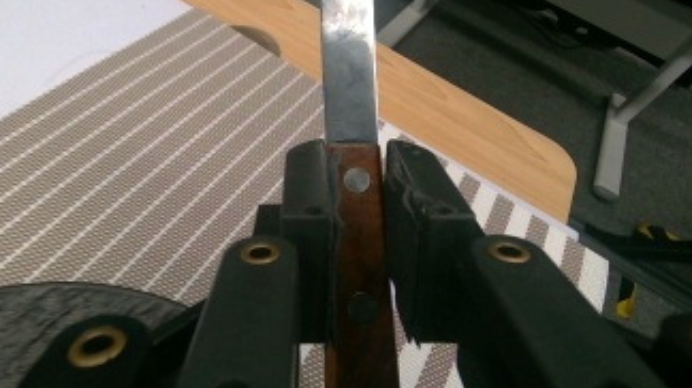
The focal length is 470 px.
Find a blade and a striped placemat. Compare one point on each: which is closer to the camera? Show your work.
Blade: at (349, 30), depth ≈ 10.6 cm
Striped placemat: at (103, 190), depth ≈ 21.7 cm
Comparison: 10.6 < 21.7
Closer to the camera: blade
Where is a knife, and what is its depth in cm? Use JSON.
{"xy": [362, 352], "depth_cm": 8.1}
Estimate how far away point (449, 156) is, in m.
0.313
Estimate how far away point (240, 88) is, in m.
0.279
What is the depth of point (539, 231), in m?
0.267
